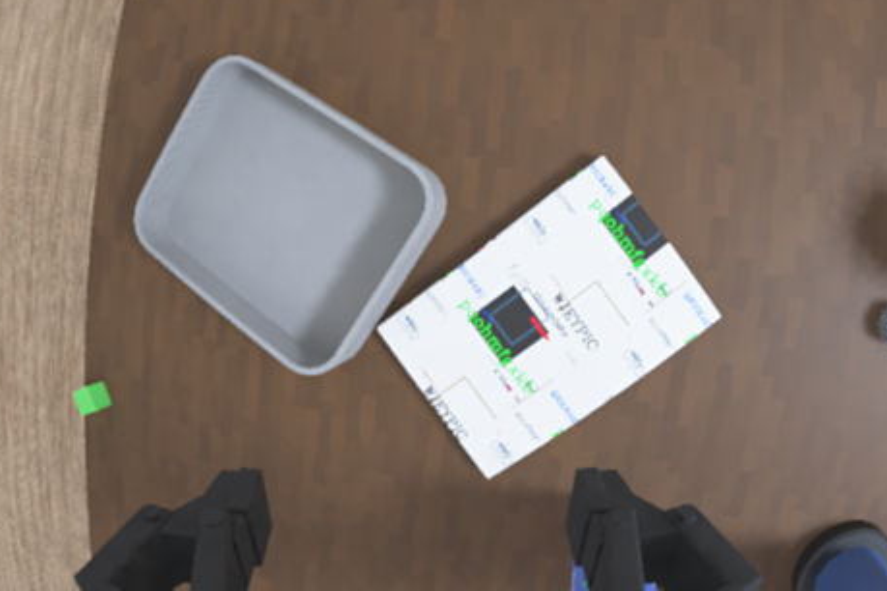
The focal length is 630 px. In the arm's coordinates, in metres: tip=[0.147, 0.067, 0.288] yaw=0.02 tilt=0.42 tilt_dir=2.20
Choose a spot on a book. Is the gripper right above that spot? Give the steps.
Book: pixel (549, 319)
Spot straight below the gripper: (526, 323)
Offset right in the image ≈ 0.017 m
Offset up in the image ≈ 0.003 m
Image right, in the arm's axes = (cos(yaw), sin(yaw)) = (cos(0.02), sin(0.02)) = (1.000, 0.020)
Image up, in the arm's axes = (-sin(yaw), cos(yaw)) = (-0.020, 1.000)
Move = offset right × image right + offset up × image up = 0.017 × (1.000, 0.020) + 0.003 × (-0.020, 1.000) = (0.017, 0.003) m
Goal = tip + move = (0.147, 0.067) + (0.017, 0.003) = (0.164, 0.070) m
Length of the move = √(0.017² + 0.003²) = 0.017 m
Lined up (within 0.02 m)? 0.017 < 0.02, so yes
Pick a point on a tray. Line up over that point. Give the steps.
Tray: pixel (286, 215)
Spot straight below the gripper: (526, 323)
Offset right in the image ≈ -0.185 m
Offset up in the image ≈ 0.077 m
Image right, in the arm's axes = (cos(yaw), sin(yaw)) = (cos(0.02), sin(0.02)) = (1.000, 0.020)
Image up, in the arm's axes = (-sin(yaw), cos(yaw)) = (-0.020, 1.000)
Move = offset right × image right + offset up × image up = -0.185 × (1.000, 0.020) + 0.077 × (-0.020, 1.000) = (-0.187, 0.073) m
Goal = tip + move = (0.147, 0.067) + (-0.187, 0.073) = (-0.040, 0.140) m
Length of the move = √((-0.187)² + 0.073²) = 0.201 m
Lined up already (within 0.02 m)? 0.201 ≥ 0.02, so no
